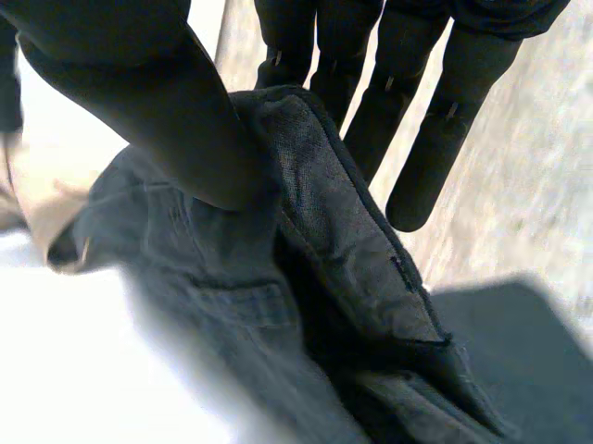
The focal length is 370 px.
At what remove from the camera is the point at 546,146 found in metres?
0.506

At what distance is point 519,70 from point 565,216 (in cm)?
21.6

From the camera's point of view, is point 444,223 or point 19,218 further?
point 444,223

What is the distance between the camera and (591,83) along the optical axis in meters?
0.474

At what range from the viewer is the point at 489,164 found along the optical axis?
1.792 ft

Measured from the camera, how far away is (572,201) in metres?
0.497

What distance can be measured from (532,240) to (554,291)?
0.078m

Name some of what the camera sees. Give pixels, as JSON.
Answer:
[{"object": "dark garment", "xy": [324, 223]}]

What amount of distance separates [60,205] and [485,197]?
57.3 centimetres

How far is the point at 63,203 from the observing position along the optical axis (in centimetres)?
40.5

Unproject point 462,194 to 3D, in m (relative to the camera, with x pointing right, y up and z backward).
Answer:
(0.266, 0.038, -0.572)

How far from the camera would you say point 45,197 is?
1.349 feet

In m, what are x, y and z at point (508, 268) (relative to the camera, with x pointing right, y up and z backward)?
(0.325, -0.075, -0.548)

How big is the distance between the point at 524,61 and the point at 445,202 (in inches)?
8.87

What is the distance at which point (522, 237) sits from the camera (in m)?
0.534

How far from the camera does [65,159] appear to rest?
46.6 centimetres
